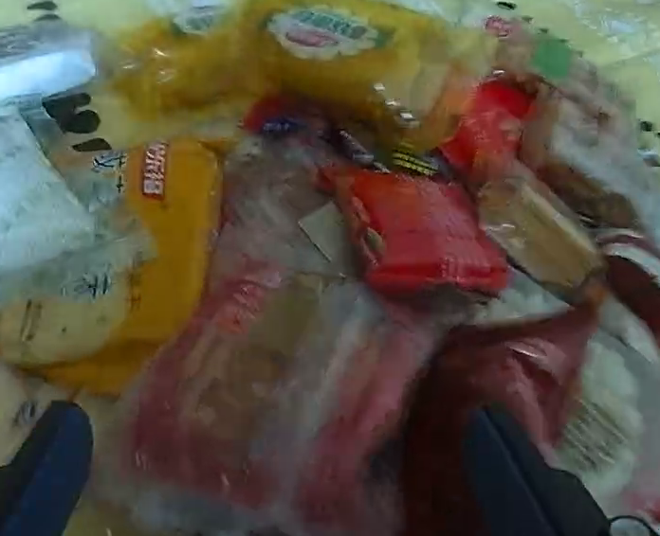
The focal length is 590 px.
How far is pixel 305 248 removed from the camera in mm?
159

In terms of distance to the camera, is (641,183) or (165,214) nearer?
(165,214)

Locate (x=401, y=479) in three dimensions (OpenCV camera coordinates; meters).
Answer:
(0.016, 0.045, 0.118)

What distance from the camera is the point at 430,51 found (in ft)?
0.720

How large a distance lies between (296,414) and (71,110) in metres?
0.162

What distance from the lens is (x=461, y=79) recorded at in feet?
0.727

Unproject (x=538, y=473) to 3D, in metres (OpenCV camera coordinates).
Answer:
(0.034, 0.032, 0.084)

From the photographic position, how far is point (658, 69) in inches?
15.49

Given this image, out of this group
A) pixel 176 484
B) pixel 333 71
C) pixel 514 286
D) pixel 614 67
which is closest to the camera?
pixel 176 484

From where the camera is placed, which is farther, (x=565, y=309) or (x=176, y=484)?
(x=565, y=309)

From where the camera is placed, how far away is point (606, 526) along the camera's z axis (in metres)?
0.071

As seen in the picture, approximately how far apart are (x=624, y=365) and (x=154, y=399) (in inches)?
5.03

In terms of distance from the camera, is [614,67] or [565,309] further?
[614,67]

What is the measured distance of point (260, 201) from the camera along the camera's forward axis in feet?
0.591

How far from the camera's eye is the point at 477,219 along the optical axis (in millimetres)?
180

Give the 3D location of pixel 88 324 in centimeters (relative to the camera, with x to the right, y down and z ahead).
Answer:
(-6.9, 1.6, 15.6)

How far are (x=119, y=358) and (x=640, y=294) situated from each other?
16.7cm

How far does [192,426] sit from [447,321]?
0.065m

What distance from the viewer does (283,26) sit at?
21.0cm

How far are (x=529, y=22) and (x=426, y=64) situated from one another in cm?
24.9

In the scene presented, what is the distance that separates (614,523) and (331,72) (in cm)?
17.6

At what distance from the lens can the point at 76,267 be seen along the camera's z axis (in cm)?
16.6

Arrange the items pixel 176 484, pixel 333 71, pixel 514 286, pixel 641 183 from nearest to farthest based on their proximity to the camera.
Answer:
pixel 176 484 → pixel 514 286 → pixel 333 71 → pixel 641 183
